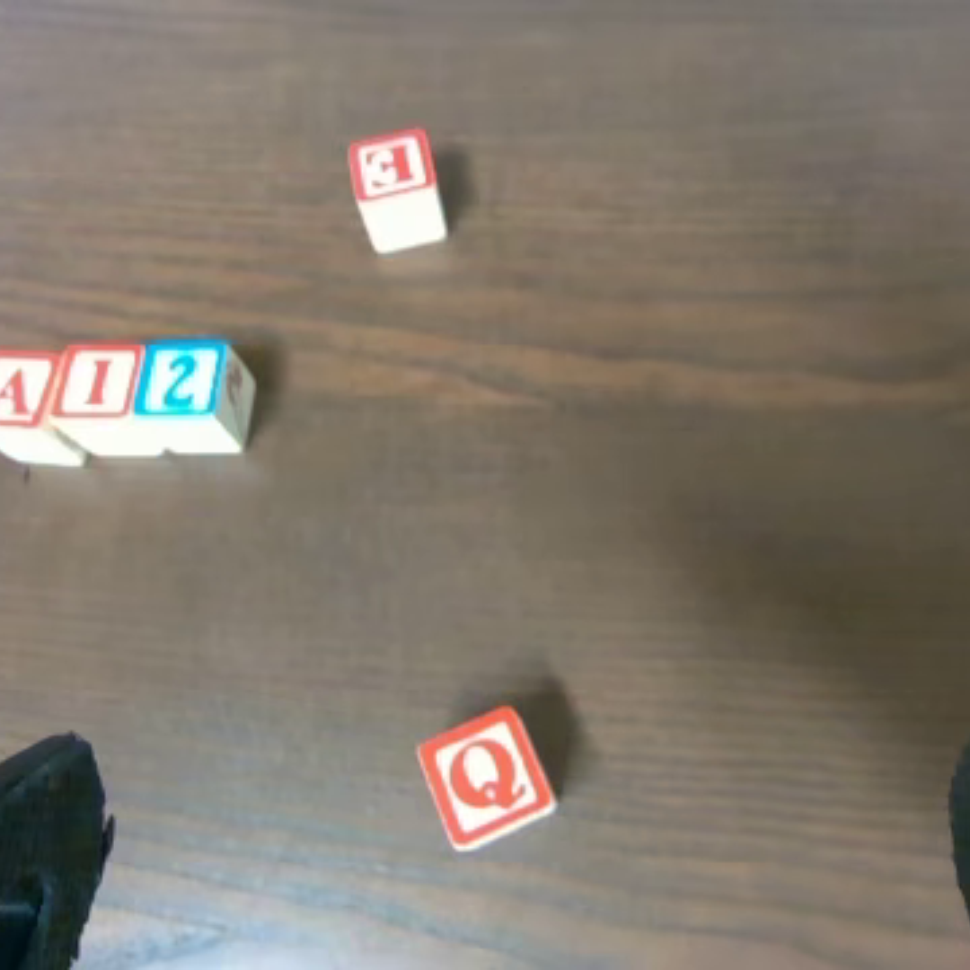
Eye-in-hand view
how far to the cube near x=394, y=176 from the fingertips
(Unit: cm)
Approx. 27.7 cm
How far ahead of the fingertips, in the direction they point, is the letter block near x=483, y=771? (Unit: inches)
Approx. 4.5 in
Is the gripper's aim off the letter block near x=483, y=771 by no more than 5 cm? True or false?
False
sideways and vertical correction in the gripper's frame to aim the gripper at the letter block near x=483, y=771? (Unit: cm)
0.9 cm left and 10.3 cm down
